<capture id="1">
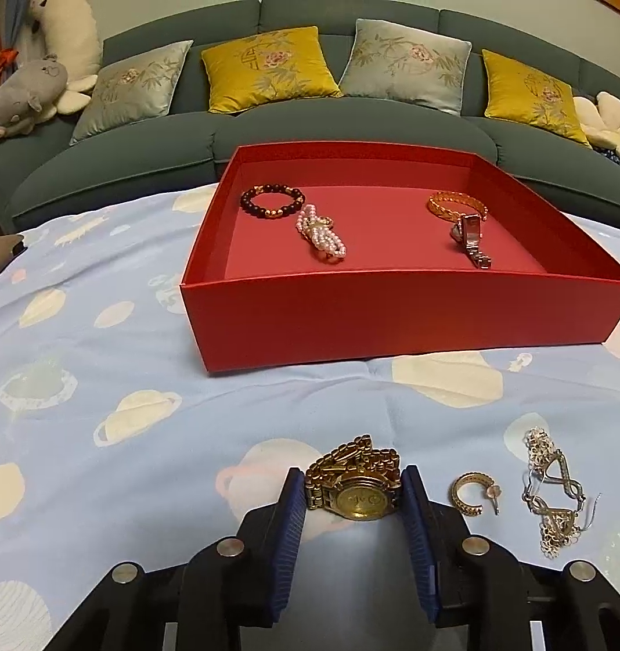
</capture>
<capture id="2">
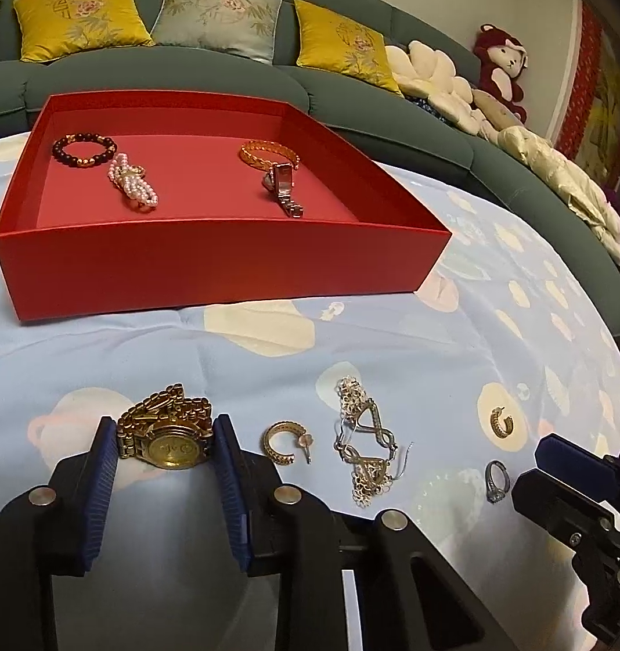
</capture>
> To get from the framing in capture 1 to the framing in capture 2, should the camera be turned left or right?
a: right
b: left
a
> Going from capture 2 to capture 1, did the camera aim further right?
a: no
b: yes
a
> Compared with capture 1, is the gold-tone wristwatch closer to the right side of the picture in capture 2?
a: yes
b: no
b
